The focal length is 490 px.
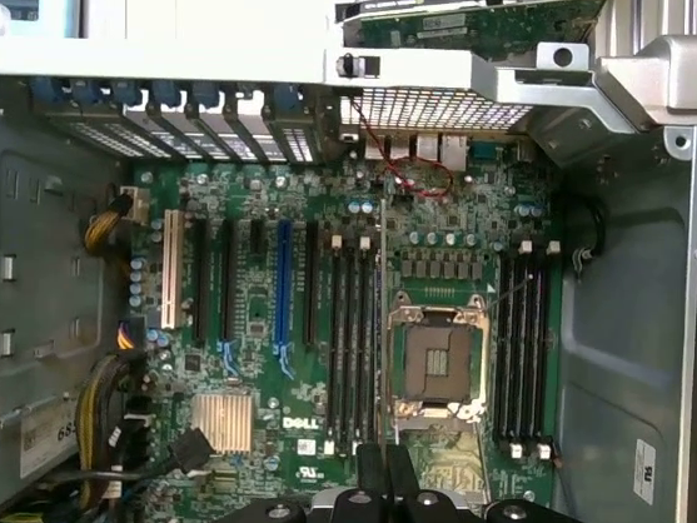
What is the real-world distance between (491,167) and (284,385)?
0.737ft

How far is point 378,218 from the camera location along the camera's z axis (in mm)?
368

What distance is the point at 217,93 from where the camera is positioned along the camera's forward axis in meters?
0.25

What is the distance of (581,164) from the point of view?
0.993 feet

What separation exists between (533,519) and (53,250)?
285 mm

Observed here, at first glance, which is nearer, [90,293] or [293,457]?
[90,293]

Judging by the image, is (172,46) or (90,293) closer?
(172,46)

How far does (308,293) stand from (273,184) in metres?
0.09

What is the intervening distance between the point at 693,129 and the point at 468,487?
279mm

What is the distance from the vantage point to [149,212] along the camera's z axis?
1.203 feet

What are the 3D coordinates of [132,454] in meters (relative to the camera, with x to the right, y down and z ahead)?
(-0.160, 0.143, 0.357)

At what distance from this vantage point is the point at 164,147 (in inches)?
12.98

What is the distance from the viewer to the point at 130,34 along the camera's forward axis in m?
0.39

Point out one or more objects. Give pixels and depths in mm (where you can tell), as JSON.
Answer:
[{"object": "ram", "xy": [386, 318]}, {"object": "motherboard", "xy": [257, 382], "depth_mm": 367}, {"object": "CPU socket", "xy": [436, 363], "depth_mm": 366}]

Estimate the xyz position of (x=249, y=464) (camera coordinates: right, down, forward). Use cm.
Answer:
(-7.5, 15.4, 36.6)

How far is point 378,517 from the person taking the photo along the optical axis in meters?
0.10

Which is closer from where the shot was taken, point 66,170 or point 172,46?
point 172,46

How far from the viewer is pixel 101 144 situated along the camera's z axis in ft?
1.05
